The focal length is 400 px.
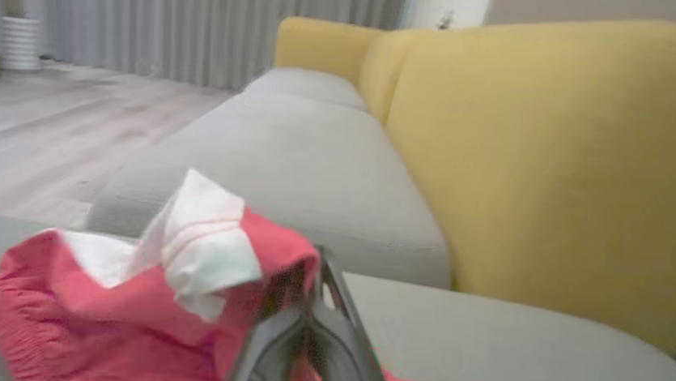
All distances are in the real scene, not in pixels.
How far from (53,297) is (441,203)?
0.687m

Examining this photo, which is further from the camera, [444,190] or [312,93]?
[312,93]

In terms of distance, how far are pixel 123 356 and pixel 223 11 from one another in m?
3.554

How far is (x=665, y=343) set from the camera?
0.561 metres

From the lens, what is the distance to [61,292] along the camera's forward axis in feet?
0.622

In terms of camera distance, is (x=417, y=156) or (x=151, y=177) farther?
(x=417, y=156)

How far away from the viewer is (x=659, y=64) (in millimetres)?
461

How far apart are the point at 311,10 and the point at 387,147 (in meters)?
2.649

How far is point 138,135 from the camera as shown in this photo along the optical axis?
6.050ft

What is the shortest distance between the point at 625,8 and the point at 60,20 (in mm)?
3845

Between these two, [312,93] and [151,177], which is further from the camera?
[312,93]

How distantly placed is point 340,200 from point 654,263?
16.18 inches

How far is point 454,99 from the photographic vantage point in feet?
2.868

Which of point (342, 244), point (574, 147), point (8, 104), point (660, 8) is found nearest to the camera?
point (574, 147)

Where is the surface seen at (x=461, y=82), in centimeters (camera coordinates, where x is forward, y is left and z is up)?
(86.3, -25.2, 21.9)

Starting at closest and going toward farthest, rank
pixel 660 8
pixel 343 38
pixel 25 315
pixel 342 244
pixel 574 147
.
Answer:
pixel 25 315
pixel 574 147
pixel 342 244
pixel 660 8
pixel 343 38

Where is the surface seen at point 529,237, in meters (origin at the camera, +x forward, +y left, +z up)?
(0.535, -0.248, -0.062)

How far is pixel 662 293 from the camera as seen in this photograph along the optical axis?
0.529m

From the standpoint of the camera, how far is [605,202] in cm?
48.9

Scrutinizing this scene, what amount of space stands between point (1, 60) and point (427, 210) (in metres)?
3.136

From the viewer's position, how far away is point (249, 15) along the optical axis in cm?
331.4

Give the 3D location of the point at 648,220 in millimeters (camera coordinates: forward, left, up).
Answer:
(492, -365, -37)

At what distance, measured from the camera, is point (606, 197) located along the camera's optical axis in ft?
1.599
